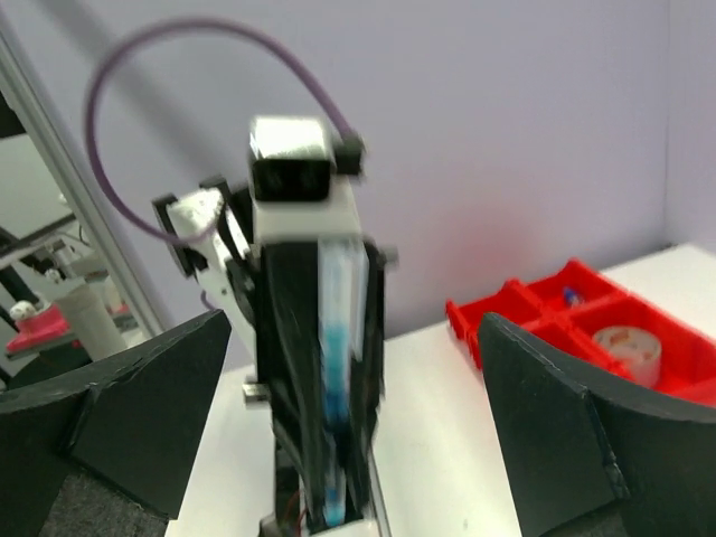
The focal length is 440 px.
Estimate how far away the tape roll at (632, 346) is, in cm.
58.2
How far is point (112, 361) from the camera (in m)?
0.097
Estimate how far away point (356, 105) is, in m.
0.712
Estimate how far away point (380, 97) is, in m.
0.713
